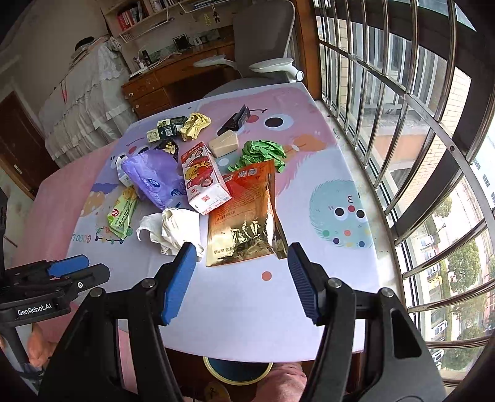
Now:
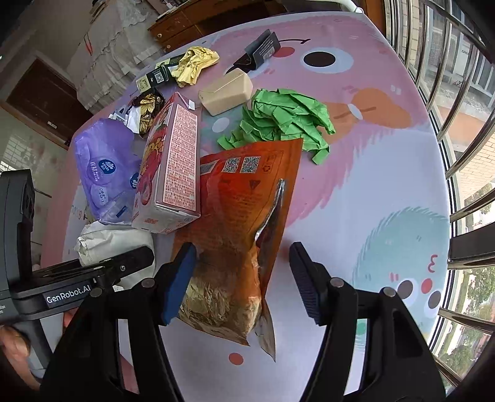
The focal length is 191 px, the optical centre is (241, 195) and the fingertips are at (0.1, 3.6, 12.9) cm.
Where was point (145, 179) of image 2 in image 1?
[199, 179]
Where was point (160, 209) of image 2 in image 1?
[217, 188]
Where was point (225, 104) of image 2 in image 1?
[225, 150]
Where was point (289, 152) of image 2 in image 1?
[267, 165]
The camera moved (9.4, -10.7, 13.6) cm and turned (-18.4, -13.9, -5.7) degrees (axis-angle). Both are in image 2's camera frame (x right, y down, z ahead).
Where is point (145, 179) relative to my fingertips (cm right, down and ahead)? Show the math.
Same point in image 1: (199, 179)
Lens distortion: too large to triangulate
Depth ≈ 14.4 cm
Right of the camera ≈ -8.0 cm
Down from the camera ≈ -1.4 cm
From the fingertips = (right, down, depth) − fingertips = (-8.0, -1.4, 14.4) − (0.1, 3.6, 12.9) = (-8.1, -5.0, 1.5) cm
If I closed now, would that point be between the fingertips? no
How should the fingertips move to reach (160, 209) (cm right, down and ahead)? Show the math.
Same point in image 1: (217, 188)
Lens distortion: small
Corrected for the turn = (217, 188) rotated by (18.4, 13.9, 5.7) degrees = (268, 123)
Shift in x = 268 − 160 = 108 px
Pixels from centre = 268 − 241 = 27 px
Depth = (focal length × move right − pixels from centre × move ahead) / shift = (191 × 9.4 − 27 × 13.6) / 108 = (1795.4 − 367.2) / 108 = 1428.2 / 108 = 13.2 cm
Right of the camera ≈ -6.0 cm
Down from the camera ≈ 1.0 cm
From the fingertips = (right, down, depth) − fingertips = (-6.0, 1.0, 13.2) − (0.1, 3.6, 12.9) = (-6.1, -2.6, 0.3) cm
If I closed now, would that point be between the fingertips? no
